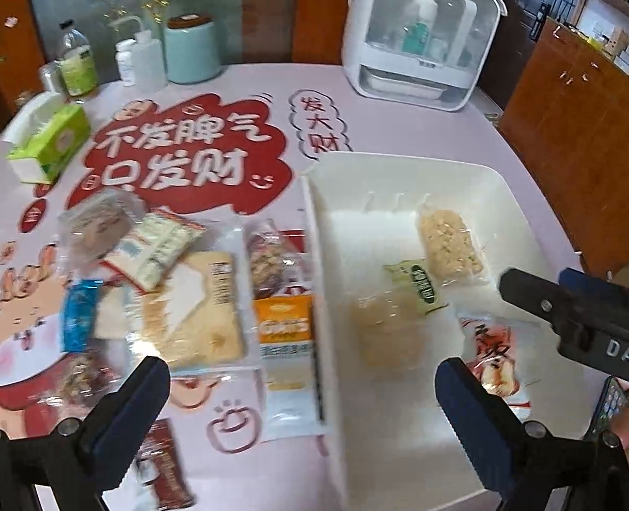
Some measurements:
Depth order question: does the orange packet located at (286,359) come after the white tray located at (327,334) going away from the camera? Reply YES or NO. YES.
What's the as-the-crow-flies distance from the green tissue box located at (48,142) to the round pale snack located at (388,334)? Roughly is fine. 51 centimetres.
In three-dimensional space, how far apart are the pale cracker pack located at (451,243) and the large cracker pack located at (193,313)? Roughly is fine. 27 centimetres.
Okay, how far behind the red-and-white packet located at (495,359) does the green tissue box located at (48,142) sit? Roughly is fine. 8 centimetres.
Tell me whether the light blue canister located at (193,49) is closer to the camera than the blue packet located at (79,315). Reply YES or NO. NO.
